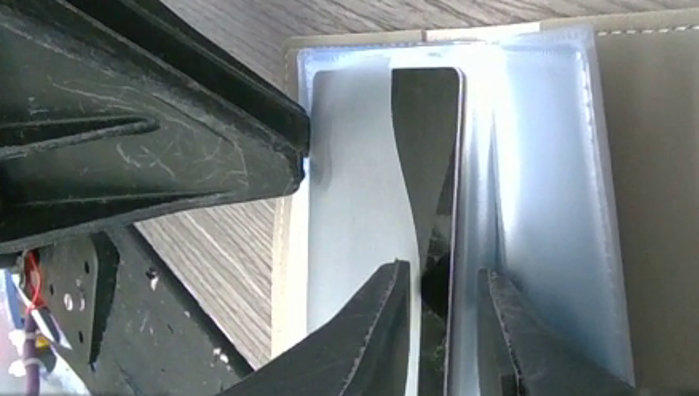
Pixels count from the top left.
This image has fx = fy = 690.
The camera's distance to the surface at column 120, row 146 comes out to 17cm.
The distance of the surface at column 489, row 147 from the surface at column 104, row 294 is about 24cm.
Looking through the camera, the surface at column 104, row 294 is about 33cm away.
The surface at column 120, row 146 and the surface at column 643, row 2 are 12cm apart.
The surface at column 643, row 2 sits 12cm from the camera.
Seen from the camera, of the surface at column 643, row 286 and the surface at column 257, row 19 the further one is the surface at column 257, row 19.
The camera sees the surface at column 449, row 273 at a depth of 15cm.
